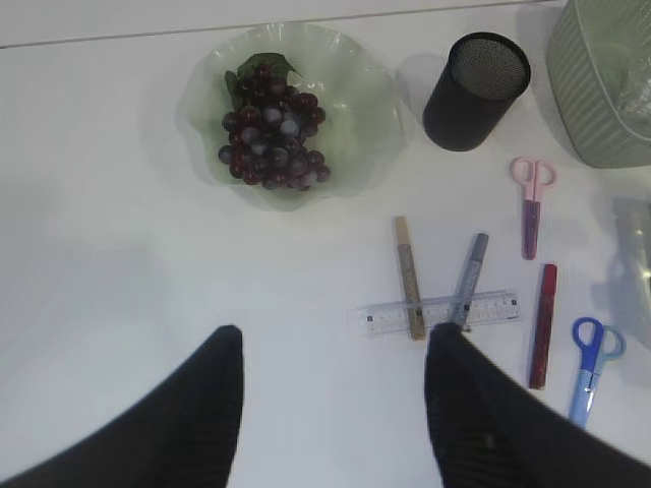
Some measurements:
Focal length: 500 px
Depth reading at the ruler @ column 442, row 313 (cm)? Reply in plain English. The ruler @ column 442, row 313 sits about 50.5 centimetres away.
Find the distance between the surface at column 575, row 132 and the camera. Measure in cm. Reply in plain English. The camera is 57.5 centimetres from the surface at column 575, row 132.
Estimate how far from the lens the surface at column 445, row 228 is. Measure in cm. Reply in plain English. The camera is 54.2 centimetres from the surface at column 445, row 228.
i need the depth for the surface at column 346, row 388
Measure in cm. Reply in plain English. The surface at column 346, row 388 sits about 47.6 centimetres away.
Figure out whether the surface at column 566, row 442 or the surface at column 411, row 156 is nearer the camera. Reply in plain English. Looks like the surface at column 566, row 442.
